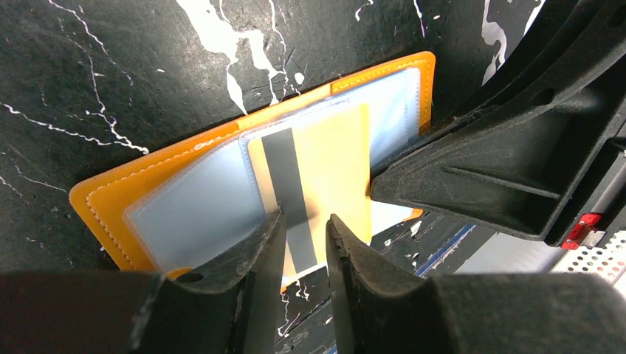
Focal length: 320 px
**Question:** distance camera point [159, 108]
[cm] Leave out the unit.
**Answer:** 10.3

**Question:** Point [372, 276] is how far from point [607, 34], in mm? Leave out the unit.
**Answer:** 123

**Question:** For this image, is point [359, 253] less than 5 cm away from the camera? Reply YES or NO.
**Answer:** NO

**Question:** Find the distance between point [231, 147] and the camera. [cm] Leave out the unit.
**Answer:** 12.0

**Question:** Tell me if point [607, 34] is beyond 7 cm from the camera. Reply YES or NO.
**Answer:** YES

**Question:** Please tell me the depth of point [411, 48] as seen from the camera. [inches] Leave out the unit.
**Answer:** 6.0

